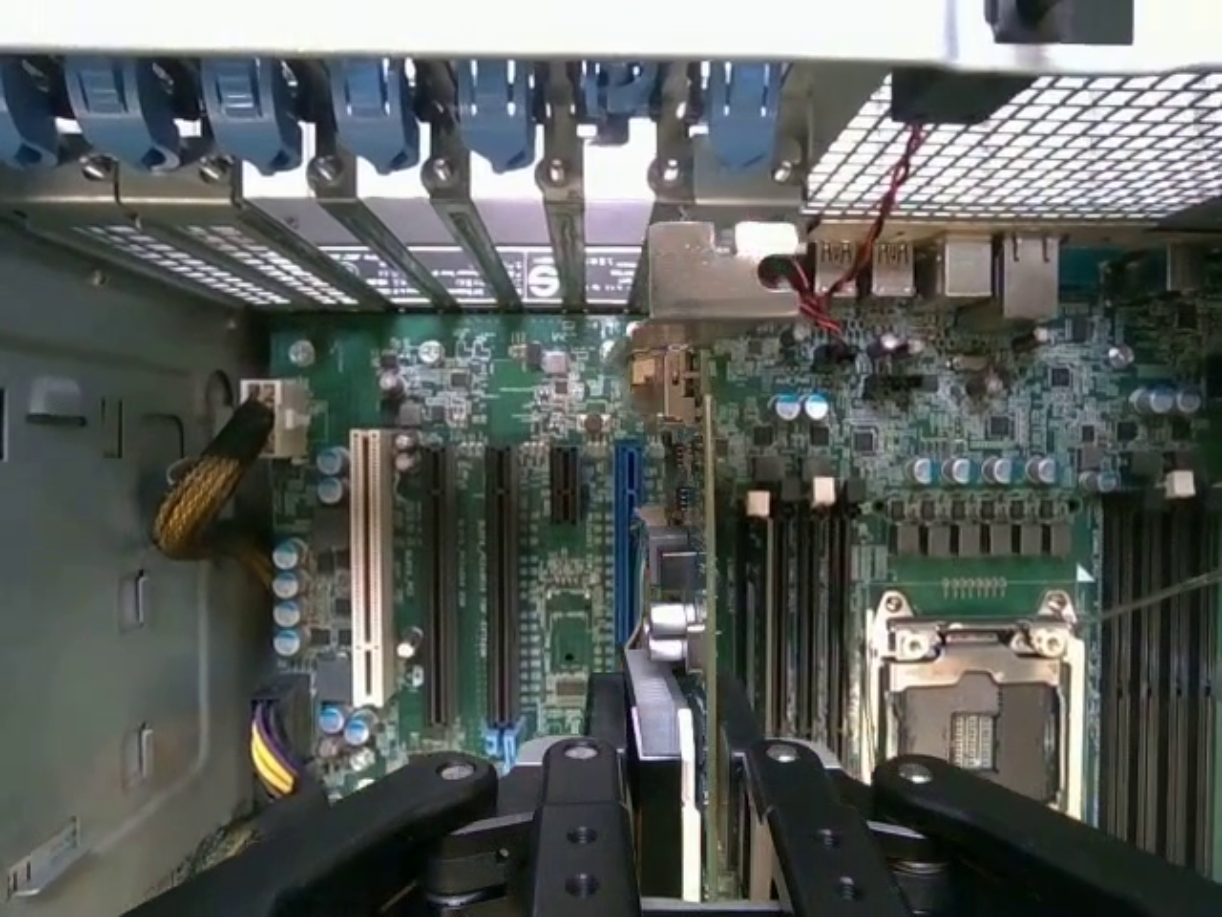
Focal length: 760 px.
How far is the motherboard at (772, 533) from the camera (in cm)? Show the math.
Actual size ≈ 27.2 cm
Edge pixels: (275, 533), (1104, 533)
Apparent size = 1104 − 275 = 829 px
Depth = focal length × actual size ÷ apparent size = 760 × 27.2 ÷ 829 = 24.9 cm
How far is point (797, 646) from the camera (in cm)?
24.4
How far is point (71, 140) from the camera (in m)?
0.132
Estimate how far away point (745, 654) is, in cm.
24.5
